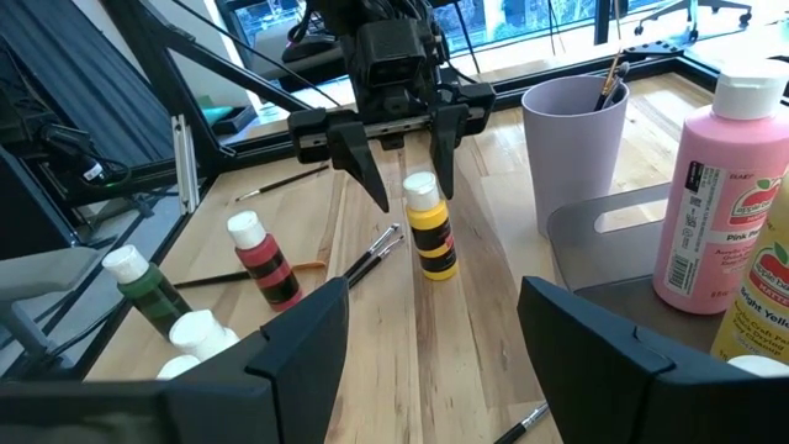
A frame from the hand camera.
Query: how much further forward from fingertips to the yellow-labelled bottle @ column 425, row 205
Give it in m.
Result: 0.204
Query: Please give the horizontal and the vertical move that line up the jaws with the pale purple cup. Give it in m. Use signs: + is right and up.
Result: [0.111, 0.014]
Query: Could you say whether the green bottle @ column 146, row 287 or the red bottle @ column 259, row 252 is closer to the end effector tips?
Result: red bottle
Query: Is the arm lined up on the yellow-labelled bottle @ column 425, row 205, give or take 0.033 meters?
Result: No
Query: How deep is the pale purple cup relative to the fingertips, in the gripper's pointing direction in m?
Result: 0.192
